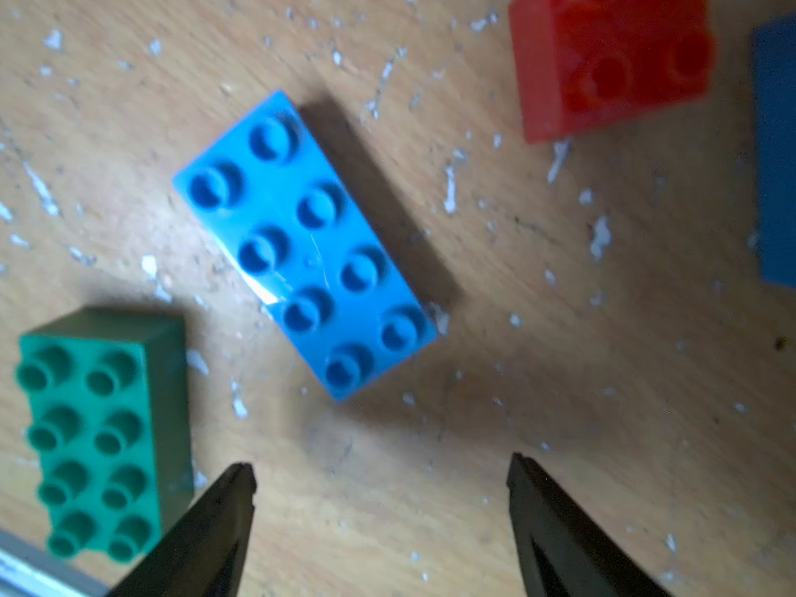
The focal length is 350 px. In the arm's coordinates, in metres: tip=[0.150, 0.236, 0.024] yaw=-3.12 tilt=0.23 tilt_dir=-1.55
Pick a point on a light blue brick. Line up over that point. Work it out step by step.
Light blue brick: at (263, 189)
Where the gripper would land: (372, 435)
Gap right in the picture ≈ -0.025 m
Gap up in the picture ≈ 0.072 m
Picture right, in the arm's axes = (cos(yaw), sin(yaw)) = (cos(-3.12), sin(-3.12)) = (-1.000, -0.022)
Picture up, in the arm's axes = (-sin(yaw), cos(yaw)) = (0.022, -1.000)
Move = gap right × picture right + gap up × picture up = -0.025 × (-1.000, -0.022) + 0.072 × (0.022, -1.000) = (0.027, -0.071) m
Goal = tip + move = (0.150, 0.236) + (0.027, -0.071) = (0.177, 0.165) m
Distance to move = √(0.027² + (-0.071)²) = 0.076 m
Lined up to begin with (within 0.02 m)? 0.076 ≥ 0.02, so no
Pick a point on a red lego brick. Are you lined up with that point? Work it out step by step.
Red lego brick: at (613, 38)
Where the gripper would land: (372, 435)
Gap right in the picture ≈ 0.048 m
Gap up in the picture ≈ 0.100 m
Picture right, in the arm's axes = (cos(yaw), sin(yaw)) = (cos(-3.12), sin(-3.12)) = (-1.000, -0.022)
Picture up, in the arm's axes = (-sin(yaw), cos(yaw)) = (0.022, -1.000)
Move = gap right × picture right + gap up × picture up = 0.048 × (-1.000, -0.022) + 0.100 × (0.022, -1.000) = (-0.046, -0.101) m
Goal = tip + move = (0.150, 0.236) + (-0.046, -0.101) = (0.104, 0.135) m
Distance to move = √((-0.046)² + (-0.101)²) = 0.111 m
Lined up (within 0.02 m)? 0.111 ≥ 0.02, so no
